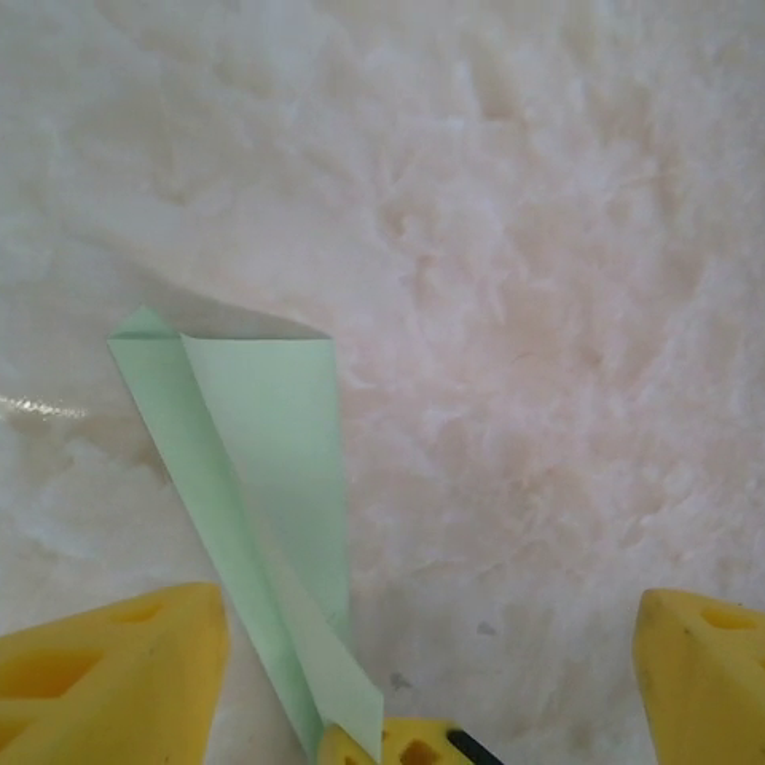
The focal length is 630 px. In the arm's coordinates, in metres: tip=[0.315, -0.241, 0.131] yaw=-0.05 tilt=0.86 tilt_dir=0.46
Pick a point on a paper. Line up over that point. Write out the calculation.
Paper: at (241, 413)
Going straight down, the gripper lands at: (129, 479)
Gap right in the image ~ 0.034 m
Gap up in the image ~ 0.017 m
Image right, in the arm's axes = (cos(yaw), sin(yaw)) = (cos(-0.05), sin(-0.05)) = (0.999, -0.050)
Image up, in the arm's axes = (-sin(yaw), cos(yaw)) = (0.050, 0.999)
Move = gap right * image right + gap up * image up = 0.034 * (0.999, -0.050) + 0.017 * (0.050, 0.999) = (0.035, 0.015) m
Goal = tip + move = (0.315, -0.241) + (0.035, 0.015) = (0.350, -0.226) m
Length of the move = sqrt(0.035**2 + 0.015**2) = 0.038 m
Lined up already (within 0.02 m)? 0.038 >= 0.02, so no
